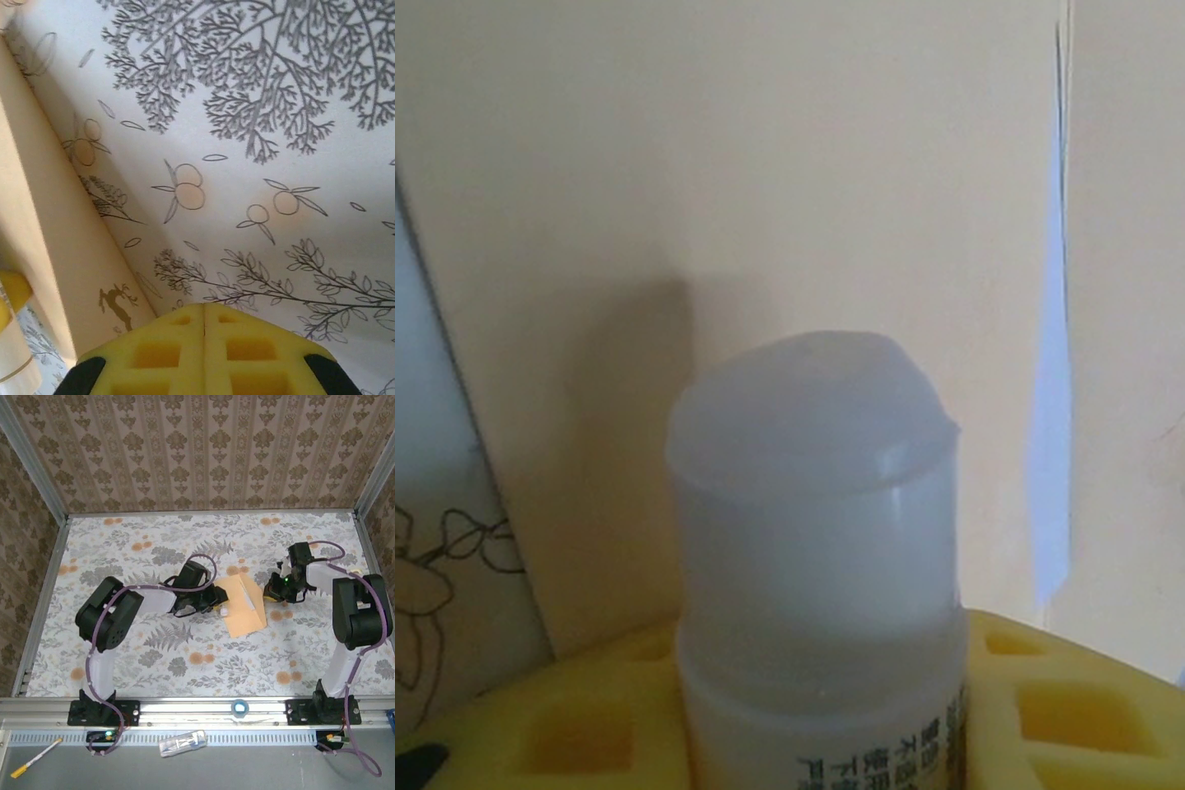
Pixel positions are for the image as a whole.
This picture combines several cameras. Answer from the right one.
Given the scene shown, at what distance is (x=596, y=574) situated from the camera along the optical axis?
0.273ft

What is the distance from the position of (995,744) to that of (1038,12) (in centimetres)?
10.3

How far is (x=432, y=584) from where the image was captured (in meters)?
0.07

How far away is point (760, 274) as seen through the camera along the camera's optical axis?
0.09 meters

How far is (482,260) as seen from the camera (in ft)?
0.21

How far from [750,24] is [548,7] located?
0.074 feet

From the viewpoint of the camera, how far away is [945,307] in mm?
118

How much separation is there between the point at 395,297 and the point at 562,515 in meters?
0.03

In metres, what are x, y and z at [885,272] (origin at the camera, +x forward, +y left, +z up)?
(0.105, -0.013, 0.016)

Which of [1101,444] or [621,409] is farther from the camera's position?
[1101,444]

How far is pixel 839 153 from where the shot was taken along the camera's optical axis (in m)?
0.09

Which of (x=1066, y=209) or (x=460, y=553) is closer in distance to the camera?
(x=460, y=553)

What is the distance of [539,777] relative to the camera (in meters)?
0.06

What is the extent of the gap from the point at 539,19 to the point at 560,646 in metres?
0.06

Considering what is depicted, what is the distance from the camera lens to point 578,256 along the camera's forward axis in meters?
0.07

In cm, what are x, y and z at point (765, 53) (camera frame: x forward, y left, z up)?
(8.1, 0.3, 3.6)

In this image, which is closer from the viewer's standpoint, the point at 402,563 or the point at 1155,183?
the point at 402,563
